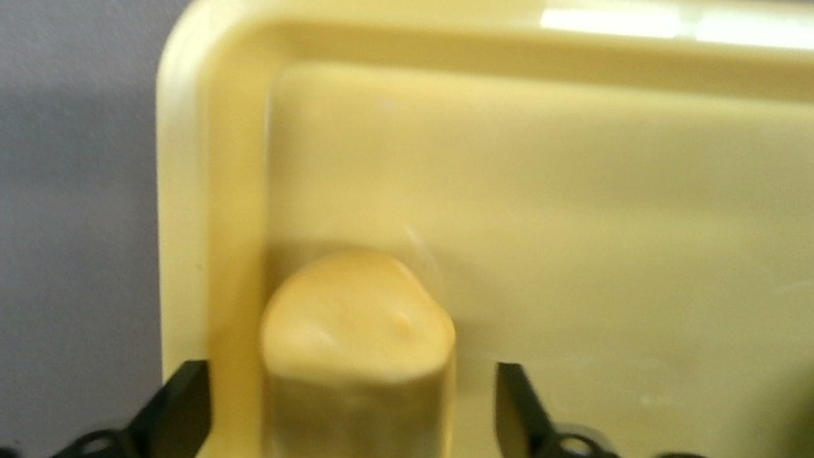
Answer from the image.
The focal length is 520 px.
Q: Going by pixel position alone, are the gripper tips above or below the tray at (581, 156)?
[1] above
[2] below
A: 2
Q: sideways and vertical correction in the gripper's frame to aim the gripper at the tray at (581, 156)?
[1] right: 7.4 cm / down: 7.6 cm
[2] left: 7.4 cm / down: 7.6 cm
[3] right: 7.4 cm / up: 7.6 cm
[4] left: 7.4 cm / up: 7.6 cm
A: 3
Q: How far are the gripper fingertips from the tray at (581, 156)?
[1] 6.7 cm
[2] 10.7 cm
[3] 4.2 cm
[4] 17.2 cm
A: 2
